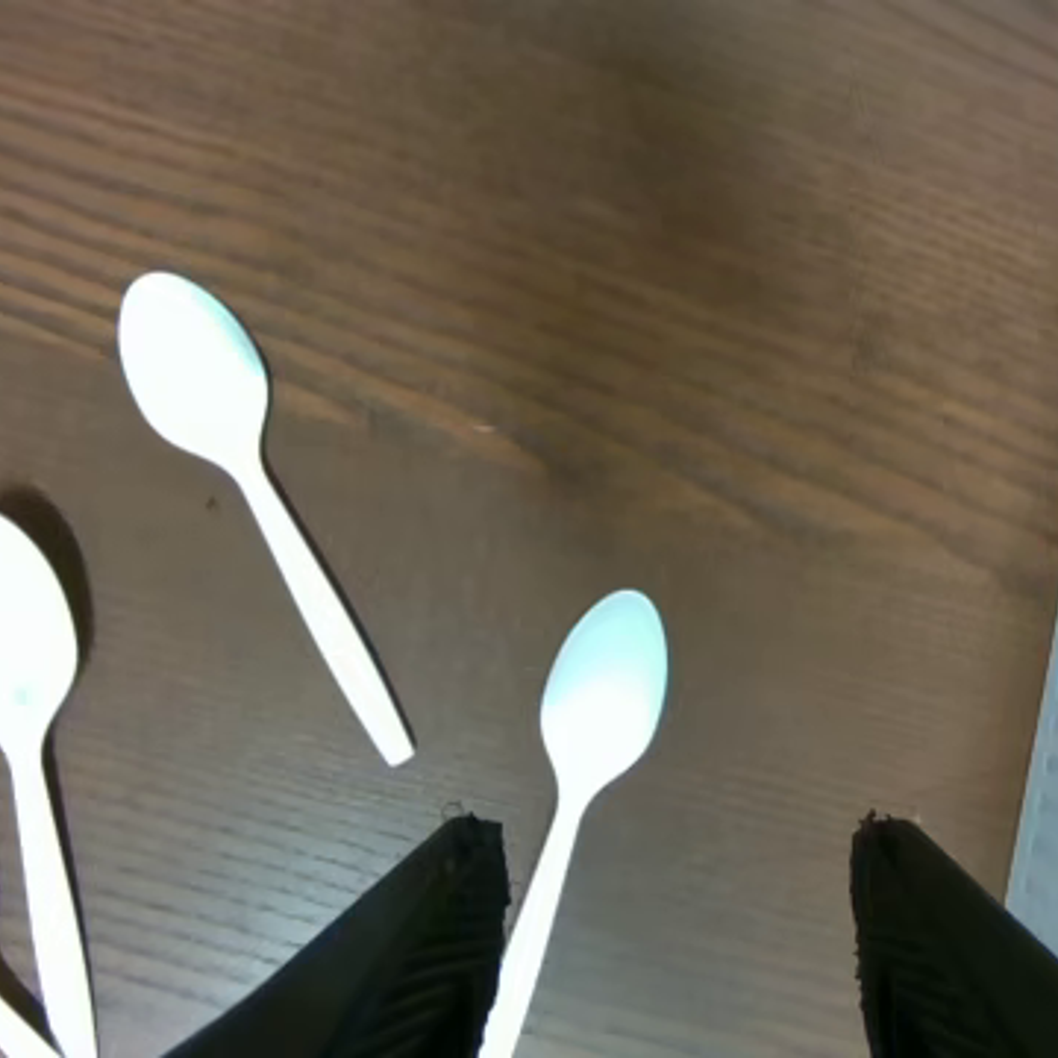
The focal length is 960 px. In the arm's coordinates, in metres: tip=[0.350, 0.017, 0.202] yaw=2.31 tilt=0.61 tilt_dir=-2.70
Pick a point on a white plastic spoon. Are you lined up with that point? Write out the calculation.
White plastic spoon: pixel (186, 354)
Going straight down, the gripper lands at: (532, 716)
Error right in the picture ≈ -0.108 m
Error up in the picture ≈ 0.110 m
Picture right, in the arm's axes = (cos(yaw), sin(yaw)) = (cos(2.31), sin(2.31)) = (-0.674, 0.739)
Picture up, in the arm's axes = (-sin(yaw), cos(yaw)) = (-0.739, -0.674)
Move = error right × picture right + error up × picture up = -0.108 × (-0.674, 0.739) + 0.110 × (-0.739, -0.674) = (-0.008, -0.154) m
Target = tip + move = (0.350, 0.017) + (-0.008, -0.154) = (0.342, -0.137) m
Length of the move = √((-0.008)² + (-0.154)²) = 0.154 m
Lined up (within 0.02 m)? 0.154 ≥ 0.02, so no
